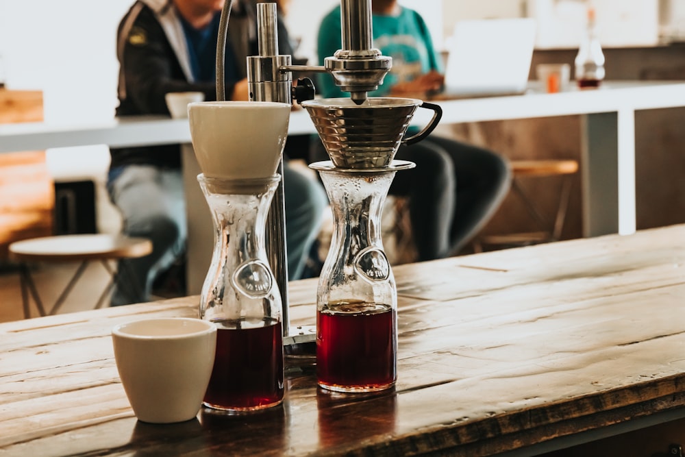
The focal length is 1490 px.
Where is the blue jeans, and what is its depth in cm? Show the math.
Location: (169, 226)
Edge pixels: (124, 222), (321, 214)
Size in the image = sqrt((321 - 124)^2 + (222 - 214)^2) = 197 px
Physical size: about 50.0 cm
Distance from the camera = focal length * physical size / size in the image = 1490 * 50.0 / 197 = 378.2 cm
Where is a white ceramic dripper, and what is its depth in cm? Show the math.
Location: (238, 137)
Edge pixels: (192, 137), (286, 136)
Size in the image = sqrt((286 - 192)^2 + (137 - 136)^2) = 94 px
Physical size: about 8.9 cm
Distance from the camera = focal length * physical size / size in the image = 1490 * 8.9 / 94 = 141.1 cm
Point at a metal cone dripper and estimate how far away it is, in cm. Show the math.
Location: (366, 129)
Edge pixels: (317, 131), (436, 125)
Size in the image = sqrt((436 - 317)^2 + (131 - 125)^2) = 119 px
Physical size: about 11.5 cm
Distance from the camera = focal length * physical size / size in the image = 1490 * 11.5 / 119 = 144.0 cm
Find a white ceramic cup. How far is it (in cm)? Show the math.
Location: (165, 365)
Edge pixels: (164, 423), (168, 317)
Size in the image = sqrt((168 - 164)^2 + (423 - 317)^2) = 106 px
Physical size: about 9.8 cm
Distance from the camera = focal length * physical size / size in the image = 1490 * 9.8 / 106 = 137.8 cm
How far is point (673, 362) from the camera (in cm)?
154.8
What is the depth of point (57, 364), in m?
1.629
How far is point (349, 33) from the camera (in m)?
1.460
